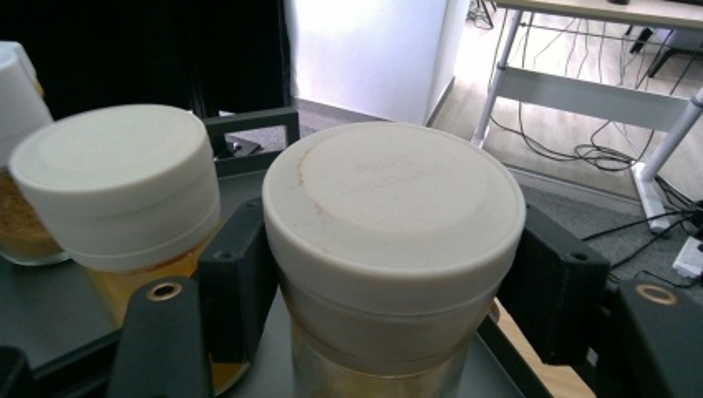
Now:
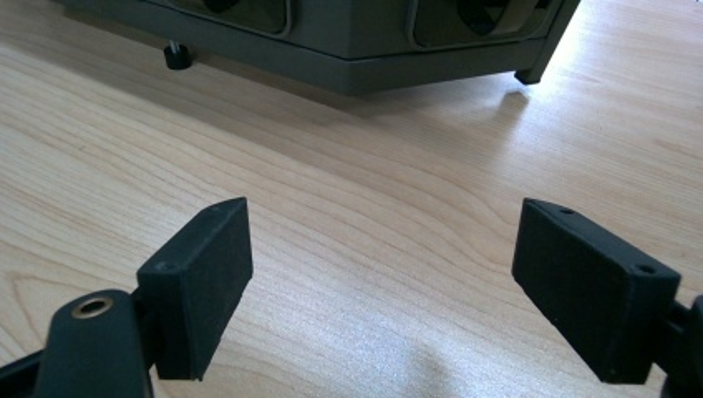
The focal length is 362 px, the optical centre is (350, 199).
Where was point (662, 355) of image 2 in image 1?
on the gripper
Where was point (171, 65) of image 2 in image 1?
out of view
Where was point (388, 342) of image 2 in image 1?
out of view
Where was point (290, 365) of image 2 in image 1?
out of view
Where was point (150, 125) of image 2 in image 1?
out of view
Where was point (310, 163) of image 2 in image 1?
out of view
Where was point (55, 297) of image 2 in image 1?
out of view
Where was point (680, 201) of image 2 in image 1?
out of view
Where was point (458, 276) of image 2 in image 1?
out of view
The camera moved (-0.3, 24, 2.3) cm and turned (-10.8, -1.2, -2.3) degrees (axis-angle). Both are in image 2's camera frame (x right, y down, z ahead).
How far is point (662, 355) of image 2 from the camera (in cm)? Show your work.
Same point in image 1: it moves with the camera, so can't triangulate
Estimated depth: about 6.4 cm
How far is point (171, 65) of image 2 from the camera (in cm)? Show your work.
Same point in image 1: out of view, so can't triangulate
Estimated depth: about 20.6 cm
